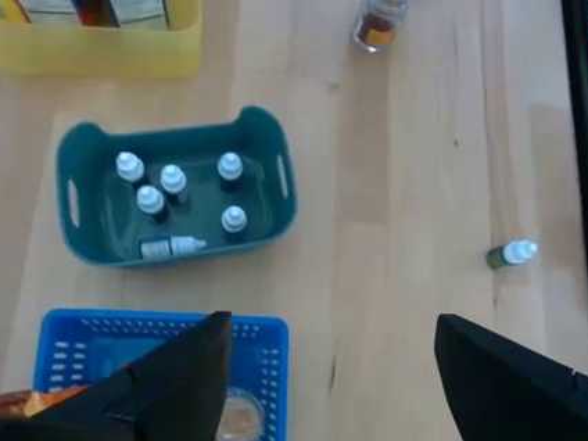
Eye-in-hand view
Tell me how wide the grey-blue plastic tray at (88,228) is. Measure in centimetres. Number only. 9.7
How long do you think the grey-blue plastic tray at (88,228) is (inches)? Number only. 6.2
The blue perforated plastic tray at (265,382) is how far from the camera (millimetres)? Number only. 318
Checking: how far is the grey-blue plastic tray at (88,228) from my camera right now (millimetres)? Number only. 319
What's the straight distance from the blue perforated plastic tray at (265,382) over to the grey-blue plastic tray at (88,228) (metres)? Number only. 0.167
